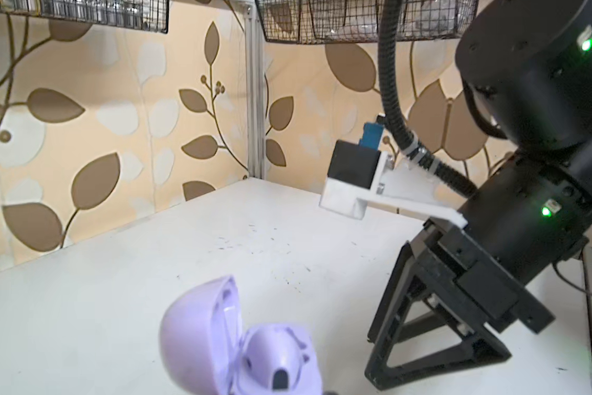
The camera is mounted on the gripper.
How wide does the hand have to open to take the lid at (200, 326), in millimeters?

19 mm

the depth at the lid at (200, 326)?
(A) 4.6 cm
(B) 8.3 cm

B

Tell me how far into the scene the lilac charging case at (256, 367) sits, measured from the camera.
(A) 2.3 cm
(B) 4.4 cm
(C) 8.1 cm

C

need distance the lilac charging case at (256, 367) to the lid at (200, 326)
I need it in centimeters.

1.6 cm

